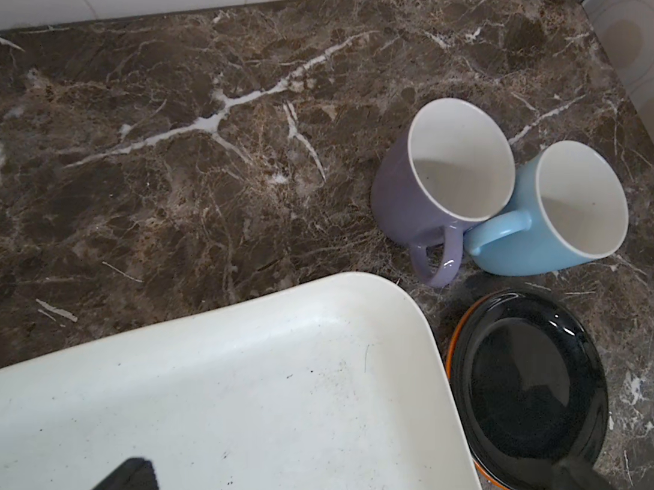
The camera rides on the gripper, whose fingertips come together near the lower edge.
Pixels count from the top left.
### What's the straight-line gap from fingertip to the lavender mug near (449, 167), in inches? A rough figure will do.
roughly 11 in

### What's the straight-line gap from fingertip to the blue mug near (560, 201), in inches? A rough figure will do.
roughly 12 in

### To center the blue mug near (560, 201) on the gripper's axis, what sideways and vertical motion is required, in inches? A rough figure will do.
7 in right, 1 in down

